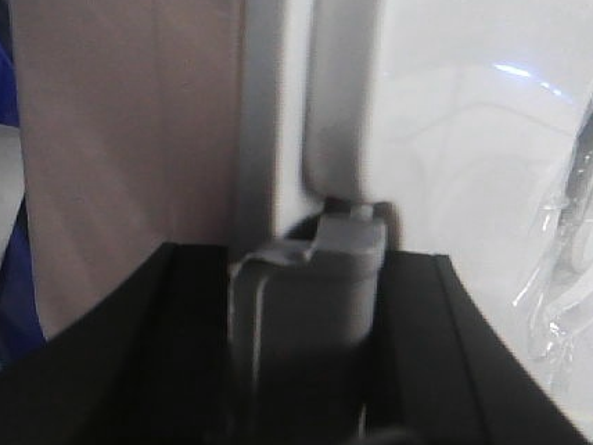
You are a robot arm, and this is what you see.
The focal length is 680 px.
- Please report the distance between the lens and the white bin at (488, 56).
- The camera is 13.2 centimeters from the white bin at (488, 56).
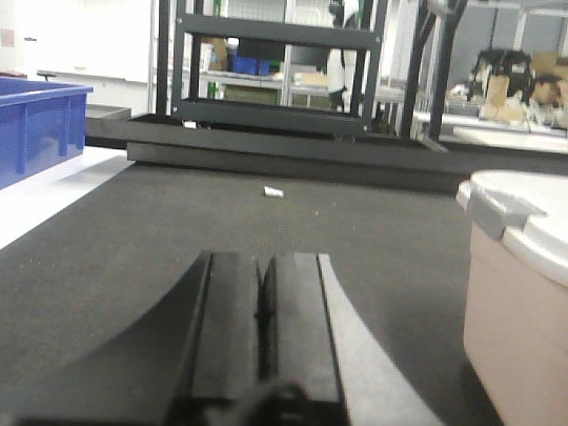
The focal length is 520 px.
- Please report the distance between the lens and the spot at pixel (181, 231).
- The camera is 68.7 centimeters from the spot at pixel (181, 231).
